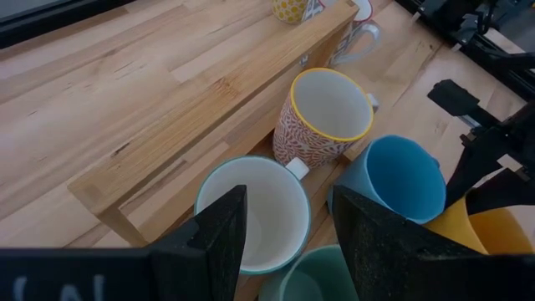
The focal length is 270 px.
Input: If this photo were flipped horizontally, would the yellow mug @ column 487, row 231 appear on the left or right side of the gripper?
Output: Left
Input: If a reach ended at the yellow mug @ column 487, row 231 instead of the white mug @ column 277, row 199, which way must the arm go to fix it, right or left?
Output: Left
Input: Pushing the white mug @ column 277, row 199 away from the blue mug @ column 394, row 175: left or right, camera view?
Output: Left
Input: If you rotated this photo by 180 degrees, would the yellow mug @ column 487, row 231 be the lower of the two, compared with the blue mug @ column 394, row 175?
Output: No
